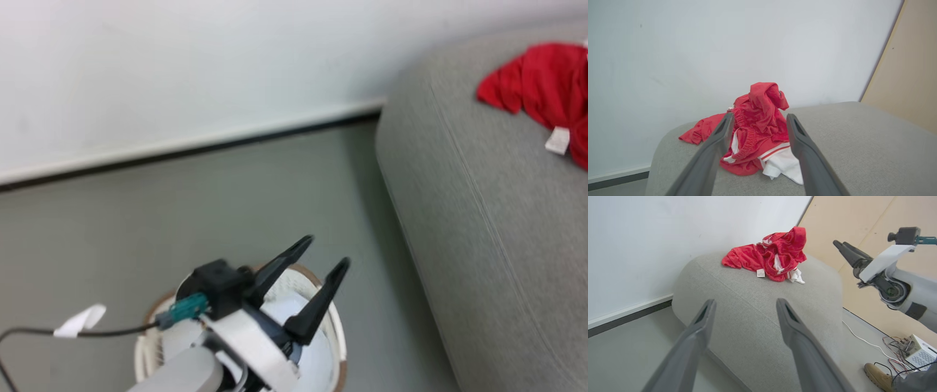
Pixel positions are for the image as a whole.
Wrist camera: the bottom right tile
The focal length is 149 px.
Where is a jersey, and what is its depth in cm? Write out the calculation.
Location: (773, 256)
Opposite edges: (731, 249), (805, 255)
Span in pixels = sqrt((805 - 731)^2 + (255 - 249)^2) = 74 px
Real span: about 25.5 cm
Distance from the camera = focal length * real span / span in pixels = 149 * 25.5 / 74 = 51.3 cm
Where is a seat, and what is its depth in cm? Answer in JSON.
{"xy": [754, 306], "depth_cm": 40.2}
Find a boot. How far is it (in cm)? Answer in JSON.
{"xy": [878, 372], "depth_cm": 76.6}
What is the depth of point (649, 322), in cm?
60.4
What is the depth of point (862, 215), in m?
1.191
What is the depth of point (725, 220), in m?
0.681
